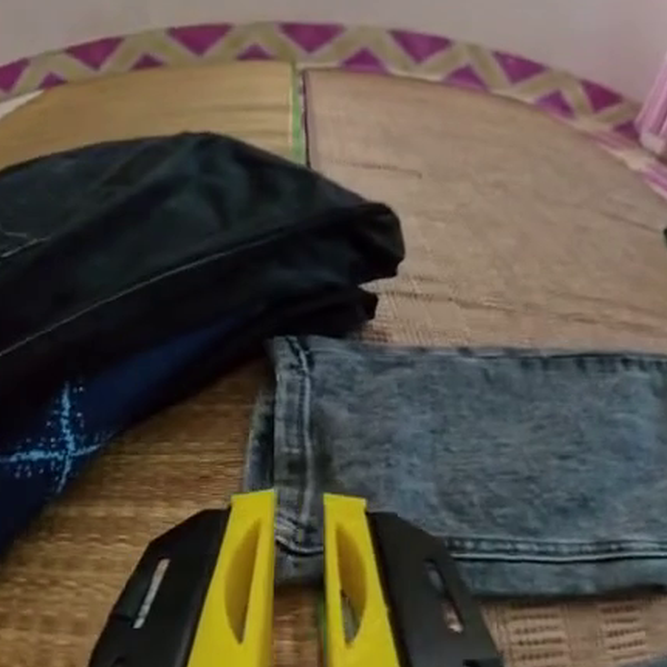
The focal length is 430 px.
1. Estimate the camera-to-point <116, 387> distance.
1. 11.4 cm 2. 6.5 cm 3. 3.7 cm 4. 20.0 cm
4
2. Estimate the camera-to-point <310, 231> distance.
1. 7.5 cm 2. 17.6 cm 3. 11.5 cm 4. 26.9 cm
4
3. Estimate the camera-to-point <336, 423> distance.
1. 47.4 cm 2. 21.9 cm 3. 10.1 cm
2
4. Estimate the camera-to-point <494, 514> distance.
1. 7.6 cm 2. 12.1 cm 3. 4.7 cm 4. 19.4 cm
4
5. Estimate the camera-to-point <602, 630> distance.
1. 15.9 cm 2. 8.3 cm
1
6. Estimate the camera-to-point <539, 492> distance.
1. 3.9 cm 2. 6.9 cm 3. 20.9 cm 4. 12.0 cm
3
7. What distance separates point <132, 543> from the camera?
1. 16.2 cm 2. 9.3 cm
1
